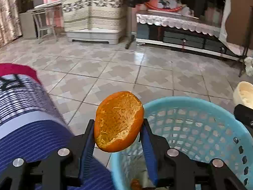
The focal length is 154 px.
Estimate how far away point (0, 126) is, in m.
0.196
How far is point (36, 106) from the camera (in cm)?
25.9
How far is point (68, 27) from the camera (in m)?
1.874
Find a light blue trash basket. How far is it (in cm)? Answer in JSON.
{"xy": [205, 117], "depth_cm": 27.2}
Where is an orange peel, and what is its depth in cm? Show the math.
Position in the image: (118, 121)
Opposite edges: (95, 119), (142, 123)
Size in pixels = sqrt((142 - 95)**2 + (123 - 119)**2) = 47 px
Physical size ~ 3.4 cm
Distance = focal length * physical size / size in pixels = 154 * 3.4 / 47 = 11.1 cm
